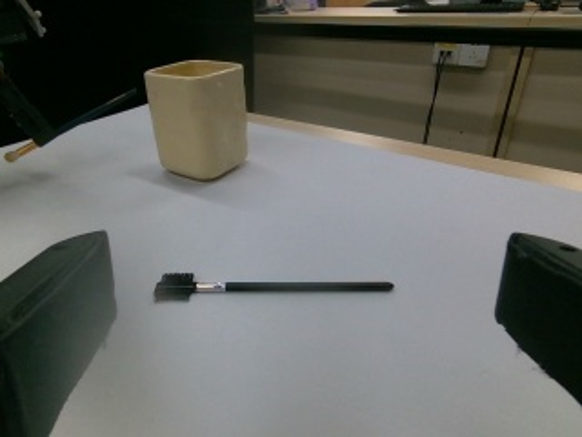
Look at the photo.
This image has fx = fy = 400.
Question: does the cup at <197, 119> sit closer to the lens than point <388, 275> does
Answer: No.

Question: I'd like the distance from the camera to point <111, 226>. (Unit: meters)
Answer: 0.346

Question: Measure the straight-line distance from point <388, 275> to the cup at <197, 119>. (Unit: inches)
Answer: 9.1

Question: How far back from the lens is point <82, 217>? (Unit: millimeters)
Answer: 359

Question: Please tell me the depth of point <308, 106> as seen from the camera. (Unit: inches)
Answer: 67.0

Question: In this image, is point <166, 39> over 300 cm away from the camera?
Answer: No.

